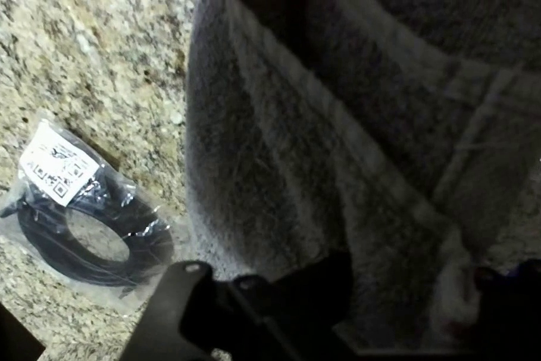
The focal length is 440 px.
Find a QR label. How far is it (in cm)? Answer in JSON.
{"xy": [57, 165], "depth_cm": 34.9}
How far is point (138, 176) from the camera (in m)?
0.363
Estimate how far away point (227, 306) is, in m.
0.119
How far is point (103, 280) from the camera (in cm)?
44.0
